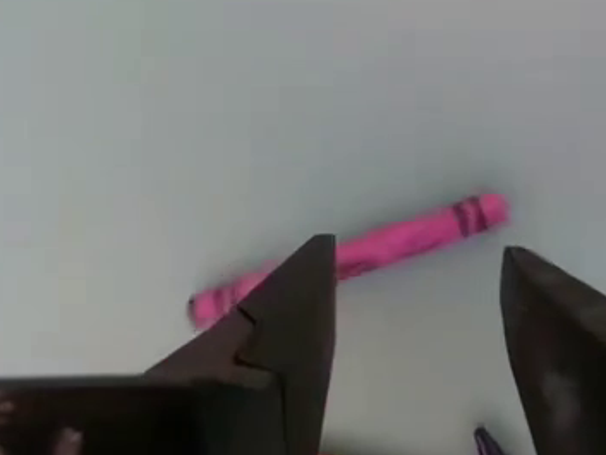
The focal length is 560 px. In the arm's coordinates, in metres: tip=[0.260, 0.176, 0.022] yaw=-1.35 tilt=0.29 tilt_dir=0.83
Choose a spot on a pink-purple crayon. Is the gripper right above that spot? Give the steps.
Pink-purple crayon: at (347, 258)
Spot straight below the gripper: (423, 254)
Gap right in the image ≈ -0.017 m
Gap up in the image ≈ -0.001 m
Image right, in the arm's axes = (cos(yaw), sin(yaw)) = (cos(-1.35), sin(-1.35)) = (0.219, -0.976)
Image up, in the arm's axes = (-sin(yaw), cos(yaw)) = (0.976, 0.219)
Move = gap right · image right + gap up · image up = -0.017 · (0.219, -0.976) + (-0.001) · (0.976, 0.219) = (-0.005, 0.016) m
Goal = tip + move = (0.260, 0.176) + (-0.005, 0.016) = (0.255, 0.192) m
Length of the move = √((-0.005)² + 0.016²) = 0.017 m
Lined up (within 0.02 m)? 0.017 < 0.02, so yes
